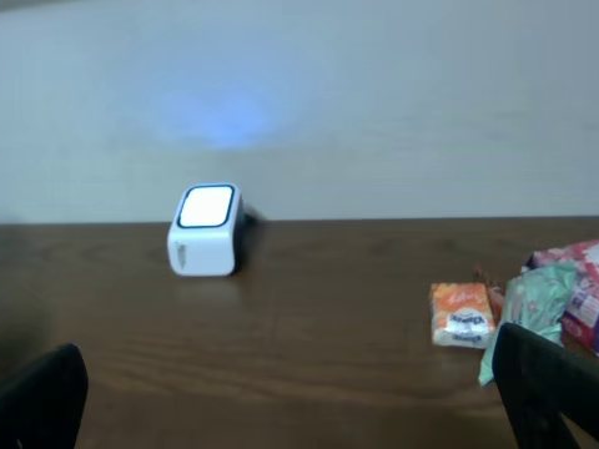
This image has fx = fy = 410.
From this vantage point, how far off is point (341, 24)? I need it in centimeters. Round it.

53

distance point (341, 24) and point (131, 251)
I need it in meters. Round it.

0.44

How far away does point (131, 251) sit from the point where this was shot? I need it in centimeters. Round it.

61

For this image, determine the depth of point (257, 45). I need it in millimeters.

549

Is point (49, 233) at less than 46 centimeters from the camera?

no

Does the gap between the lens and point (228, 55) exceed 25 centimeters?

yes

